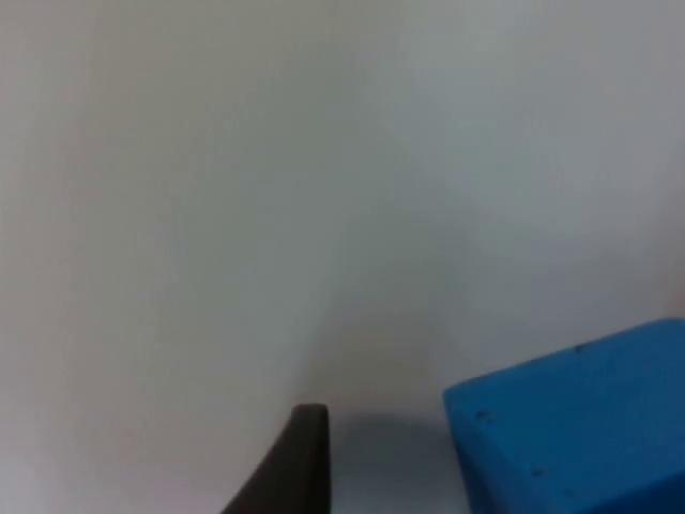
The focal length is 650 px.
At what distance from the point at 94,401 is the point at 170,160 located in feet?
0.146

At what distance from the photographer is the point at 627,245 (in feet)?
0.430

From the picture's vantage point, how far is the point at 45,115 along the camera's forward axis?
0.110 m

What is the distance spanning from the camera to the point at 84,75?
11.1cm

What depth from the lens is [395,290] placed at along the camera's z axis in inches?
4.88

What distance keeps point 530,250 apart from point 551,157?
1.8cm

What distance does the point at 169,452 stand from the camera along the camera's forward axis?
12.0cm

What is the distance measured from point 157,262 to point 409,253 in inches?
1.80

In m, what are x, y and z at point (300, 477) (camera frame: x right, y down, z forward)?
(-0.006, 0.028, 0.090)

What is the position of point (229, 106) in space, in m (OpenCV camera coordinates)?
(-0.021, -0.028, 0.115)

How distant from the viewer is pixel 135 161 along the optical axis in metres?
0.114

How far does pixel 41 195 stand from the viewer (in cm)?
11.1

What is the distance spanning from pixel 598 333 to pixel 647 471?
0.047 metres

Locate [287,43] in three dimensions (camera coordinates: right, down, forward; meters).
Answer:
(-0.010, -0.040, 0.116)

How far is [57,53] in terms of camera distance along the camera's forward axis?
110 mm

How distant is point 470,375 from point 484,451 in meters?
0.022

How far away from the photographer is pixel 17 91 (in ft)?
0.358

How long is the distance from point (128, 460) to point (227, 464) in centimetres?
1.7
